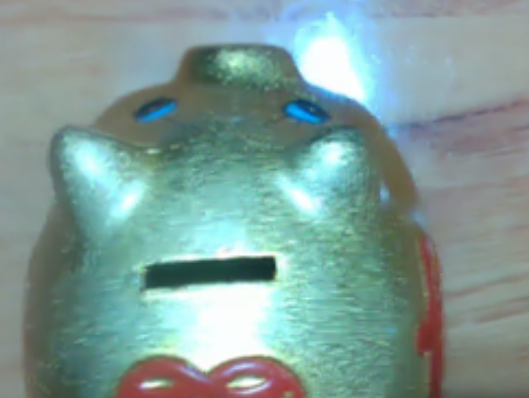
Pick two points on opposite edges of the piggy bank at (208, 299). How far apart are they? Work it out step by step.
Real size: about 12.1 cm
Edges: (27, 299), (440, 299)
Size in the image = 440 - 27 = 413 px
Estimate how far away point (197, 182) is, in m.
0.27
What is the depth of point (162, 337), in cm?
25.9
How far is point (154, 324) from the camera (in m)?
0.26
